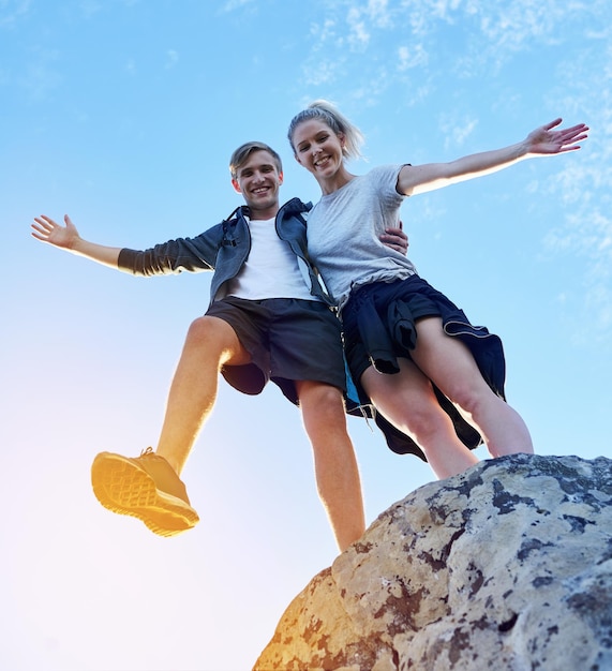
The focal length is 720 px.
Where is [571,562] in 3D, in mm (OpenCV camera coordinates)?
(670, 571, 1813)

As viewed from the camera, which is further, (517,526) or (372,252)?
(372,252)

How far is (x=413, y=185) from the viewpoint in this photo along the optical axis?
4.38 metres

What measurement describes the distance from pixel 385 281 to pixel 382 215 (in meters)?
0.59

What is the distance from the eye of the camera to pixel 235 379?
4289 mm

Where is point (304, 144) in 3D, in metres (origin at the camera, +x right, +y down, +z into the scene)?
(-0.01, -1.28, 4.83)

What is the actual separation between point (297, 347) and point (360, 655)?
2.19 m

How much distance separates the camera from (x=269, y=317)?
4344 mm

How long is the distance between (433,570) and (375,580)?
206mm

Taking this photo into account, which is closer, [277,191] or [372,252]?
[372,252]

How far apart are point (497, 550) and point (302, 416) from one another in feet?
6.86

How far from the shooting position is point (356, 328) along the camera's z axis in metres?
4.12

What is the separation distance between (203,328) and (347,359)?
2.84ft

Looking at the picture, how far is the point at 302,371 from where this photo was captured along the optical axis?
4055 millimetres

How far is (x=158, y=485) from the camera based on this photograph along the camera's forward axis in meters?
3.16

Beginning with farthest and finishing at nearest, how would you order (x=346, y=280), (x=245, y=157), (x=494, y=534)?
(x=245, y=157), (x=346, y=280), (x=494, y=534)

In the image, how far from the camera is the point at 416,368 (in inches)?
152

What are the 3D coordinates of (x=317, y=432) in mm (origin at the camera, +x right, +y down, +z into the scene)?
(63, 519, 3850)

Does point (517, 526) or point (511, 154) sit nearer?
point (517, 526)

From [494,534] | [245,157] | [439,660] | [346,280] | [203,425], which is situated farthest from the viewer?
[245,157]

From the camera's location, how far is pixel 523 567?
73.2 inches

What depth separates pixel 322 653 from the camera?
2230 millimetres

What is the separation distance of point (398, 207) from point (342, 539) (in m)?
2.17
